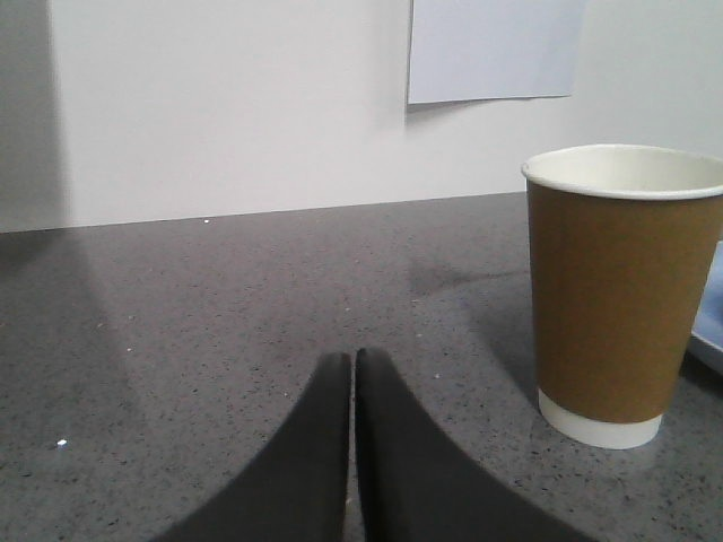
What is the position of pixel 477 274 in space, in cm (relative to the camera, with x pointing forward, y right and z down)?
(45.3, 10.2, 2.4)

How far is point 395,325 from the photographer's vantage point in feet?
1.235

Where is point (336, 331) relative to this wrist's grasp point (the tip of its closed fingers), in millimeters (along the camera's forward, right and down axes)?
(251, -11, 28)

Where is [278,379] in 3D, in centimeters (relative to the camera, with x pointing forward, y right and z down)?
(32.0, -4.2, 7.8)

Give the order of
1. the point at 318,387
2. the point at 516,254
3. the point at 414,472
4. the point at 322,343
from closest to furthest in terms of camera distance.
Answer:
the point at 414,472
the point at 318,387
the point at 322,343
the point at 516,254

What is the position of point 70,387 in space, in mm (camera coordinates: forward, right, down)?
(321, -162, 82)

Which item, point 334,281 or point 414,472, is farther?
point 334,281

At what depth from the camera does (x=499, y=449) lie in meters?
0.263

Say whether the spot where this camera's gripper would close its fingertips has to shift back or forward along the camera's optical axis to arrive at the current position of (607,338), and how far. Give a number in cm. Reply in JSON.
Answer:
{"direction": "forward", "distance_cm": 12.2}

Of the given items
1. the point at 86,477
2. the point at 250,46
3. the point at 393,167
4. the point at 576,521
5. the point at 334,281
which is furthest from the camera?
the point at 393,167

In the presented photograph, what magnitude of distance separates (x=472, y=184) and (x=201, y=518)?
0.650 metres

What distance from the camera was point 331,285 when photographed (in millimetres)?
443

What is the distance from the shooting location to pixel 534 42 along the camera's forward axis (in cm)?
62.3

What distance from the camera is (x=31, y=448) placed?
272 mm

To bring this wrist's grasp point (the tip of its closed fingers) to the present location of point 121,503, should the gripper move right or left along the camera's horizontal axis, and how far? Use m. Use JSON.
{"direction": "left", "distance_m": 0.099}

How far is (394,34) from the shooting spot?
613 mm

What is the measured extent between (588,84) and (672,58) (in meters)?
0.103

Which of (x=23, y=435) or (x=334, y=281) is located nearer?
(x=23, y=435)

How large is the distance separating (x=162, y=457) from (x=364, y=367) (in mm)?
199

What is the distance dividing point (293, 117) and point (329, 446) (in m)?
0.585

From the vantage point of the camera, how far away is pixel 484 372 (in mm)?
323

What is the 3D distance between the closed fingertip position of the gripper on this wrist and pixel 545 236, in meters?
0.158

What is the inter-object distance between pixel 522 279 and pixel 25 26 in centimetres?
55.4

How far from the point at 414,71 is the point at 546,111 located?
0.173 metres

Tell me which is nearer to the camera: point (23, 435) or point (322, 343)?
point (23, 435)

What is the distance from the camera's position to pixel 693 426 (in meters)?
0.274

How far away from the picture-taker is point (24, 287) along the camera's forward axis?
0.463m
